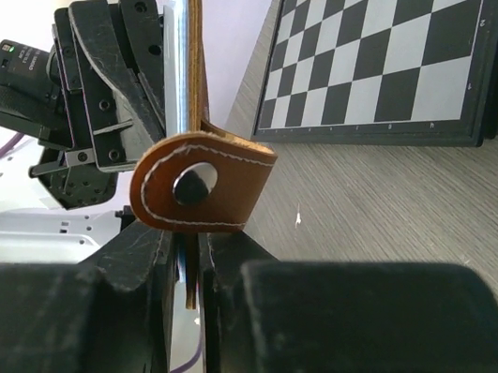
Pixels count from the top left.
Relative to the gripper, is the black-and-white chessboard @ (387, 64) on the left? No
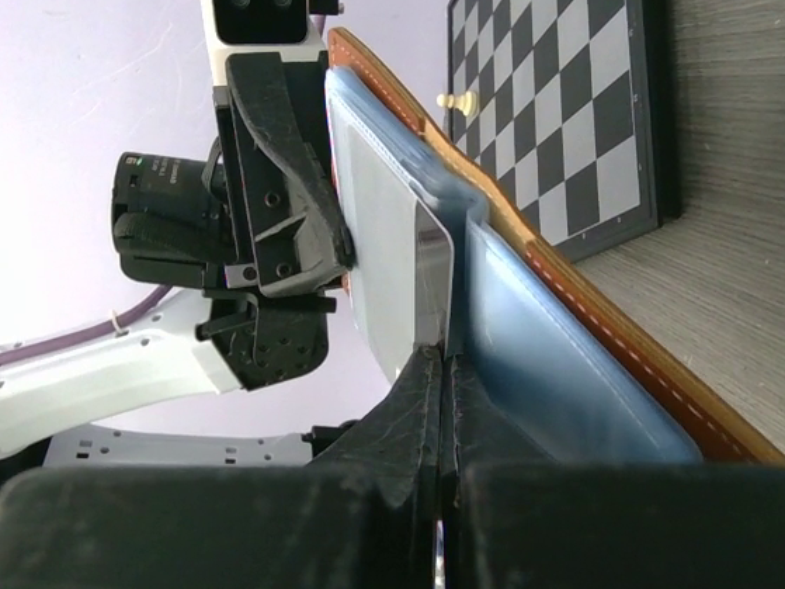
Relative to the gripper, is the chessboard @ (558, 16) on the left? No
